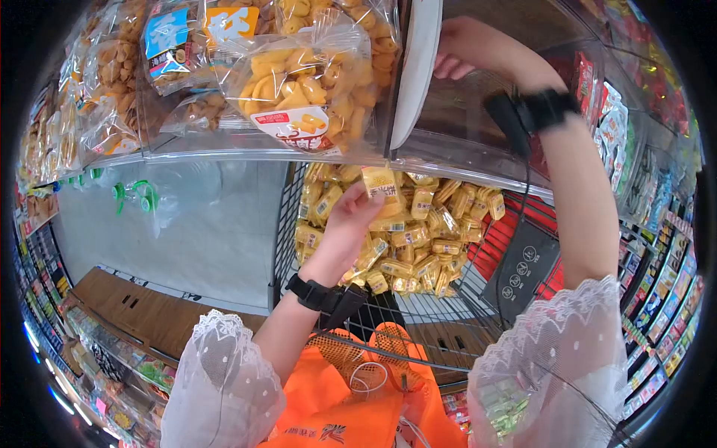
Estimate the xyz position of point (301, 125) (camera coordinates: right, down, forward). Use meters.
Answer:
(-0.040, -0.065, 0.140)

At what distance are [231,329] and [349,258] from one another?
6.73 inches

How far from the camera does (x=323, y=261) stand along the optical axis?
0.280 metres

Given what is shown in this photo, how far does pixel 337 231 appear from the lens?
0.283 meters

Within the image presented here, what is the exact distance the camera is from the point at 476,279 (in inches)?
24.69

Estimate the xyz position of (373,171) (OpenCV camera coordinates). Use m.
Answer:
(0.015, -0.064, 0.279)

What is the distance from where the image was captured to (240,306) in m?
1.325

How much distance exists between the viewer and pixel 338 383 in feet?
1.010

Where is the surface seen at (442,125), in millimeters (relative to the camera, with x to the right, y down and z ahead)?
(146, -177, 372)

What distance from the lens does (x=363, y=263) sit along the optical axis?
49.1cm

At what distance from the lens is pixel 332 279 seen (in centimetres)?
28.6

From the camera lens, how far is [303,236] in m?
0.489

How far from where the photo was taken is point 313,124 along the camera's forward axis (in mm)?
140

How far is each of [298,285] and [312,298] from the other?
2.3 centimetres

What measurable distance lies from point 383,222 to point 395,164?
0.852ft
